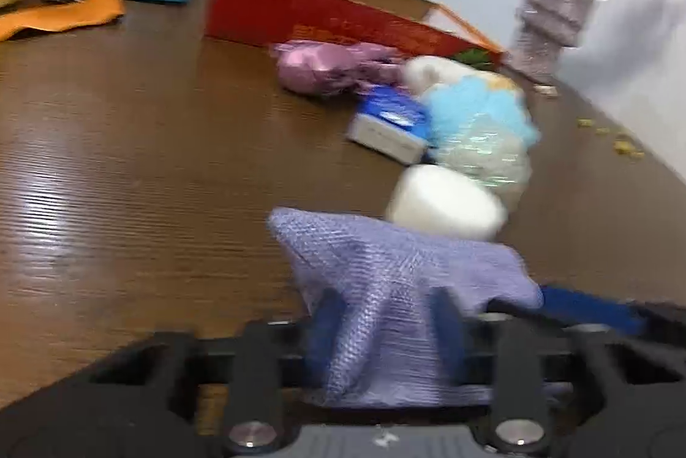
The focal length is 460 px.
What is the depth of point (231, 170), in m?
0.249
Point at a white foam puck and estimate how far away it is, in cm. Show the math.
Location: (436, 200)
Endpoints: (395, 188), (504, 221)
Apparent size = sqrt((504 - 395)^2 + (221 - 188)^2) = 114 px
Physical size ≈ 6.5 cm
Depth = focal length * physical size / apparent size = 460 * 6.5 / 114 = 26.2 cm
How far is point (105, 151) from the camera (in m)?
0.216
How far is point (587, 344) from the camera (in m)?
0.087
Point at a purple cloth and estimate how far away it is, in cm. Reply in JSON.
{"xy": [381, 267], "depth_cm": 14.7}
